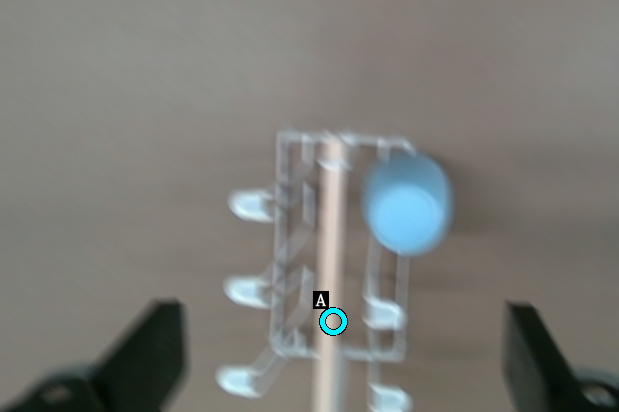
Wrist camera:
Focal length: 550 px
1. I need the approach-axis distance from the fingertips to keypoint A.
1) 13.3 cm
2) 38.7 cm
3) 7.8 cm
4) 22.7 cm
4
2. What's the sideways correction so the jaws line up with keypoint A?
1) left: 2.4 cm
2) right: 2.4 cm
1
